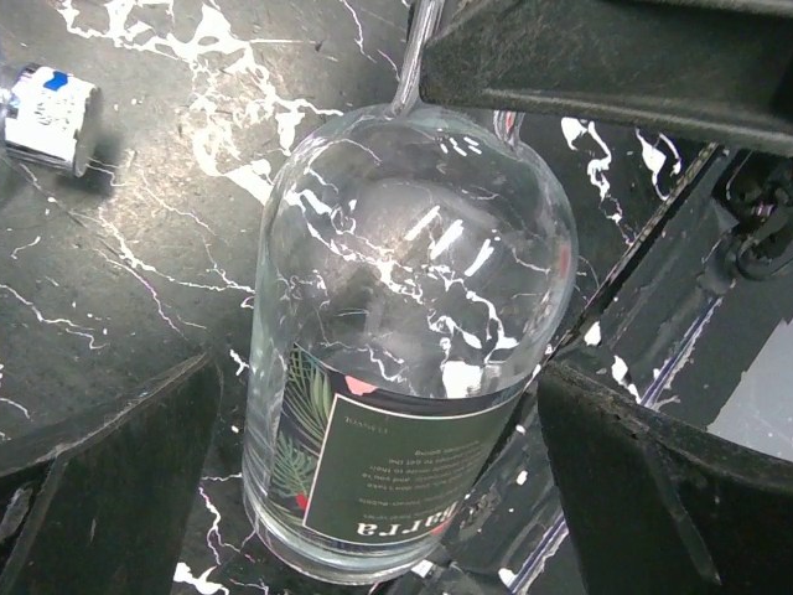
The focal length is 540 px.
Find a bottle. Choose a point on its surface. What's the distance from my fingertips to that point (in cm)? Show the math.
Where the fingertips would meet: pixel (374, 366), depth ≈ 14.9 cm
Bottle: pixel (416, 251), depth ≈ 12.1 cm
Forward = object depth - fingertip depth = 12.1 - 14.9 = -2.8 cm
Right of the fingertips ≈ 1.0 cm
Down from the fingertips ≈ -2.9 cm
Distance = sqrt(forward^2 + right^2 + down^2) = sqrt((-2.8)^2 + 1.0^2 + (-2.9)^2) = 4.2 cm
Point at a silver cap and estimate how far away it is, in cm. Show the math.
Pixel: (55, 102)
Edges: (39, 161), (68, 73)
Apparent size = sqrt((68 - 39)^2 + (161 - 73)^2) = 93 px
True size ≈ 3.1 cm
Depth = focal length * true size / apparent size = 540 * 3.1 / 93 = 18.0 cm
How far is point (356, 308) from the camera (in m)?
0.126
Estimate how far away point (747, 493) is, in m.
0.063
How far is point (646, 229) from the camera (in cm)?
32.8
